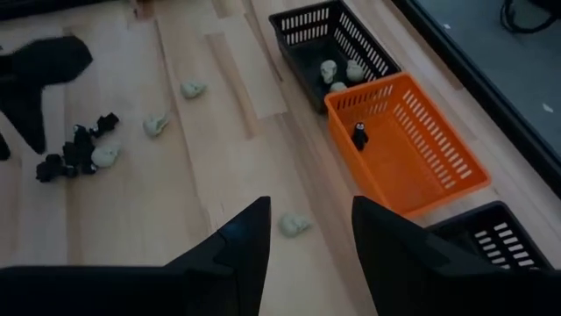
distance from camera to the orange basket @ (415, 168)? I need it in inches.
13.3 in
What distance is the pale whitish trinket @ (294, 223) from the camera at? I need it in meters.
0.294 m
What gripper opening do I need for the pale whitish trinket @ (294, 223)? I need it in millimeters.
28 mm
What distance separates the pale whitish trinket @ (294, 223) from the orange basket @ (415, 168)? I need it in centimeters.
16.3 cm
